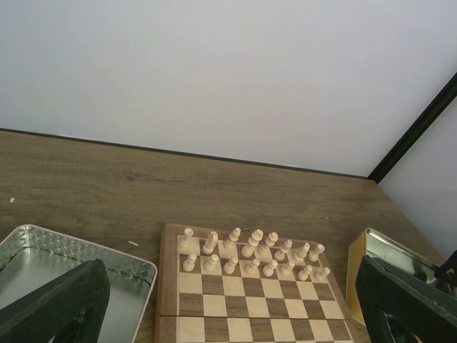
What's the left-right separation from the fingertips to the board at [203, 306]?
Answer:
Left: 0.036 m.
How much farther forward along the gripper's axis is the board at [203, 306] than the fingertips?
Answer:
About 0.183 m.
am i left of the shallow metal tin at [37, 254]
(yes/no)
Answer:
No.
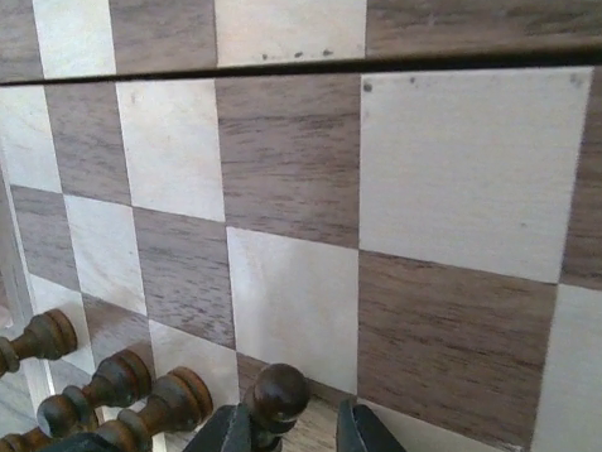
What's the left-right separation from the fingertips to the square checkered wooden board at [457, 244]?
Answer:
Right: 0.024 m.
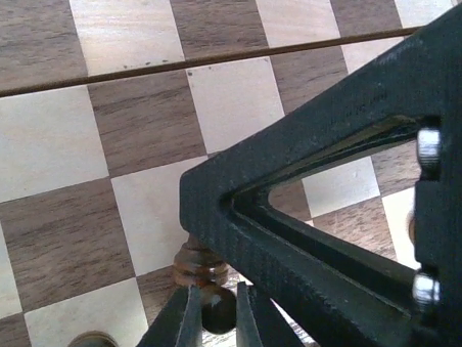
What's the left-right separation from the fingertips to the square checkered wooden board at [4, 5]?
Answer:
Left: 0.061 m.
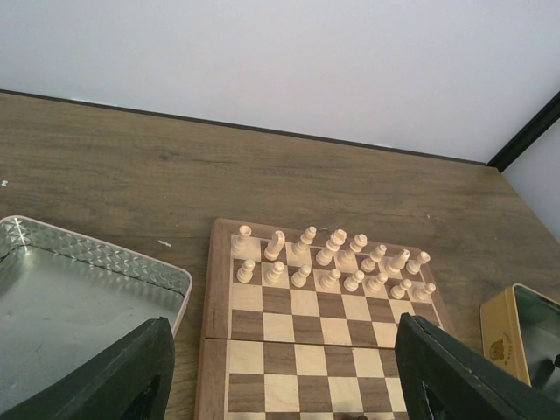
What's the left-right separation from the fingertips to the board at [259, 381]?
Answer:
Left: 0.021 m.
